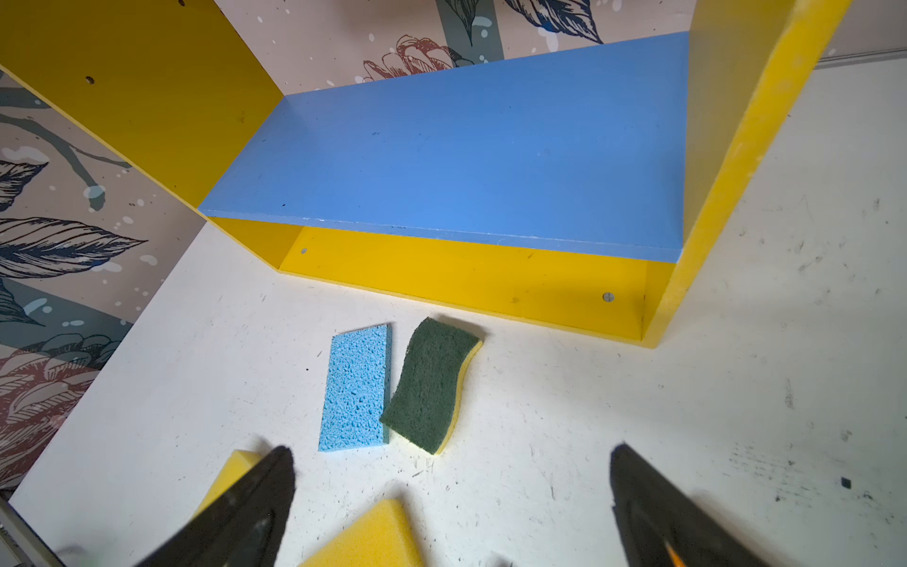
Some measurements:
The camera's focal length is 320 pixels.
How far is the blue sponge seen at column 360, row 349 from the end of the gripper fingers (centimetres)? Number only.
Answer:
29.4
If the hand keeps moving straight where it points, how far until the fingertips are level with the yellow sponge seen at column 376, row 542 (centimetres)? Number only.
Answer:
8.1
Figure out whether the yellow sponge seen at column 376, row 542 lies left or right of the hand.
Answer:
left
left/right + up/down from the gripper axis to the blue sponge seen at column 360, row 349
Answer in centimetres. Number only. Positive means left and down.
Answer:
[+10.8, +14.3]
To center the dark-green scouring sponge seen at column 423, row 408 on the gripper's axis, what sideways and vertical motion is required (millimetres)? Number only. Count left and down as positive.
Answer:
[+29, +150]
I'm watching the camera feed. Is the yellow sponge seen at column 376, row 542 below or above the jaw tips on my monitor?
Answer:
below
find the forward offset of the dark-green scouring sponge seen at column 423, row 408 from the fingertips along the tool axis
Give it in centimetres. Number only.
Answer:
15.9
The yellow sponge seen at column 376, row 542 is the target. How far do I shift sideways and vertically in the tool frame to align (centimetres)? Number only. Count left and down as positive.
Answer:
[+6.3, +20.7]
